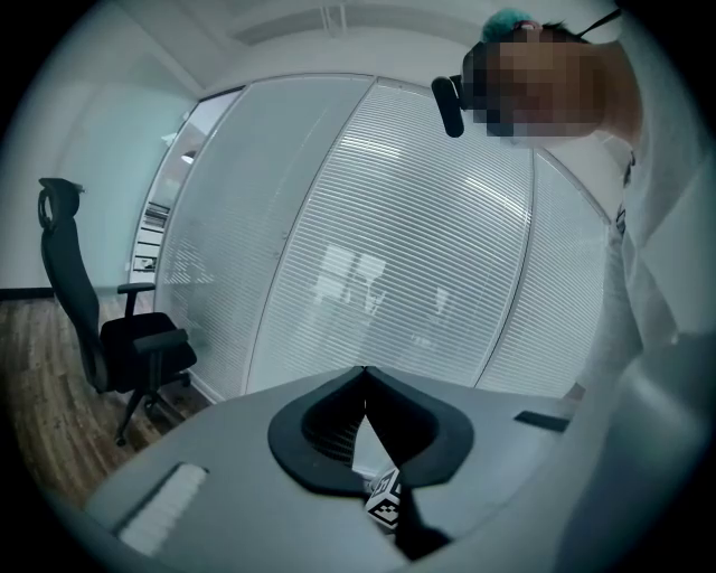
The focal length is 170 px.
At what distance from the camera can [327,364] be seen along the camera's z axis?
74.0 cm

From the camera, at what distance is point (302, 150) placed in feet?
2.374

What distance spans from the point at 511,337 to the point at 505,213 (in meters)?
0.619

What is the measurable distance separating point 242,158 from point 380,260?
1043 mm

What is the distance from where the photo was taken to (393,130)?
2.251 feet

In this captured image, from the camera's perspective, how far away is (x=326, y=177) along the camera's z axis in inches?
28.41

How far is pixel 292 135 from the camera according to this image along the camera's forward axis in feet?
2.386

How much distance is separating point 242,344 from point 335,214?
817 millimetres

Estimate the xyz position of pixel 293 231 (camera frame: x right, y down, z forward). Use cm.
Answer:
(-30.5, -25.4, 73.9)

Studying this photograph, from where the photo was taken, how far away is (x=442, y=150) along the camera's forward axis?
667 mm

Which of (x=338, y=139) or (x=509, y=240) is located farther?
(x=338, y=139)

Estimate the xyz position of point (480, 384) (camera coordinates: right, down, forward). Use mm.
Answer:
(607, 496, 663)

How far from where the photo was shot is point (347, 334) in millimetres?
729

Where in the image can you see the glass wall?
[392, 246]

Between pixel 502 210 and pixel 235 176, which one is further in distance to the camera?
pixel 235 176

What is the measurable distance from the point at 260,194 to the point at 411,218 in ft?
2.526

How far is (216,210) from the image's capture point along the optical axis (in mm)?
771
